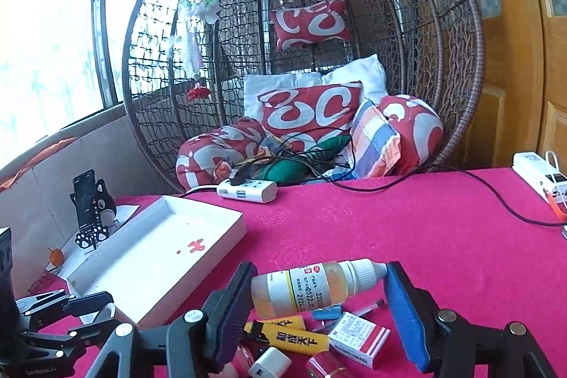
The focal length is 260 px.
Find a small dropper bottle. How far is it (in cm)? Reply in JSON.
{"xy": [298, 292], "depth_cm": 10.2}
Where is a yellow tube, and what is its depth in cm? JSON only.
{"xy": [290, 335], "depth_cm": 22.6}
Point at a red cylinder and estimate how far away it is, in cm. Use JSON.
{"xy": [330, 373], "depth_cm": 18.4}
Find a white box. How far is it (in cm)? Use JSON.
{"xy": [357, 337], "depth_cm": 20.7}
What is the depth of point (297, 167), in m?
0.648
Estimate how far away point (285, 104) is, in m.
0.893
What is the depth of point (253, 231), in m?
0.430
